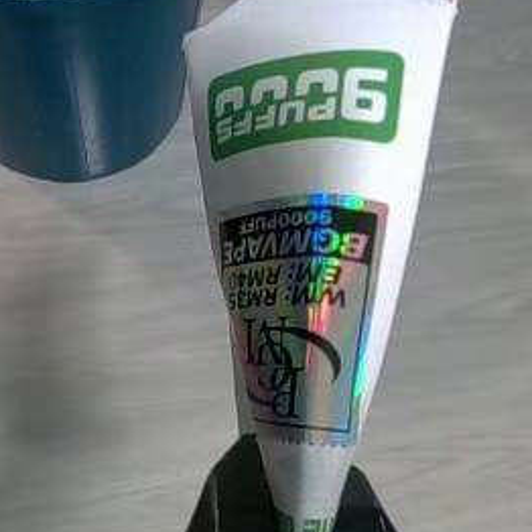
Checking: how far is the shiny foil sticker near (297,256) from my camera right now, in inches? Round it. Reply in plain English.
Relative to the camera, the shiny foil sticker near (297,256) sits at a depth of 3 in.
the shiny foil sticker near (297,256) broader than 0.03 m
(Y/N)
N
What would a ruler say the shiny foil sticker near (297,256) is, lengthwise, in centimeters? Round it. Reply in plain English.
Physically, the shiny foil sticker near (297,256) is about 2 cm in length.
